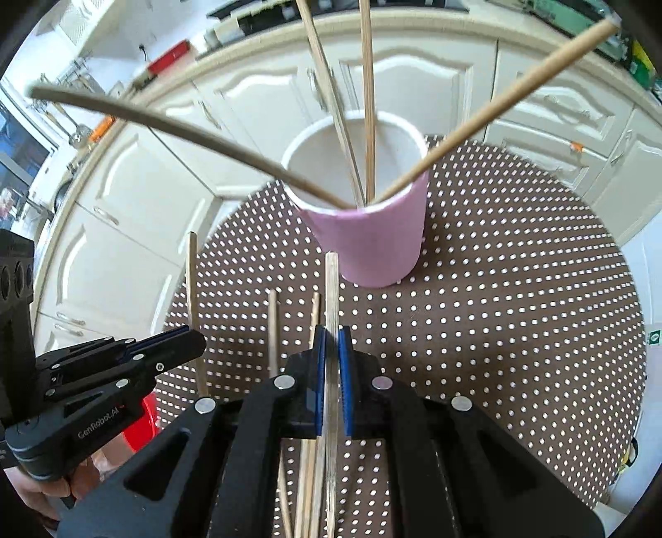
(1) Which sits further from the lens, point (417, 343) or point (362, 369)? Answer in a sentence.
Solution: Looking at point (362, 369) and point (417, 343), the one further back is point (417, 343).
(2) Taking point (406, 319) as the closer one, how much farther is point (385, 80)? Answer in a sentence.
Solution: The depth offset of point (385, 80) relative to point (406, 319) is 10.7 inches.
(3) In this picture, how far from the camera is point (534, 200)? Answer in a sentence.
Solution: Seen from the camera, point (534, 200) lies at a depth of 7.1 inches.
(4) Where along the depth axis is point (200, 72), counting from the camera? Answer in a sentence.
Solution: The camera is separated from point (200, 72) by 19.0 inches.
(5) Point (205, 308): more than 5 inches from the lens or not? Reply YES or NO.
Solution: YES
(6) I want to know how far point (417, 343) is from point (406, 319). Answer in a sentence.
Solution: The vector from point (417, 343) to point (406, 319) has a length of 0.8 inches.
